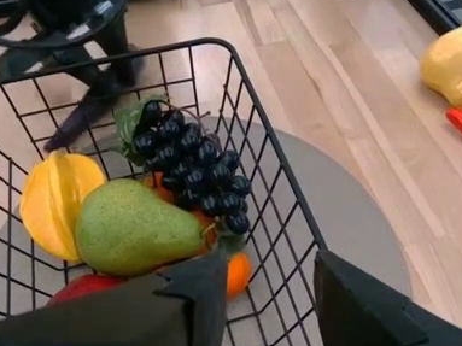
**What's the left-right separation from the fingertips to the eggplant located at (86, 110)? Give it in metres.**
0.158 m to the left

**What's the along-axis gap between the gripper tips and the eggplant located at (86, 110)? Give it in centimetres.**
32.5 cm

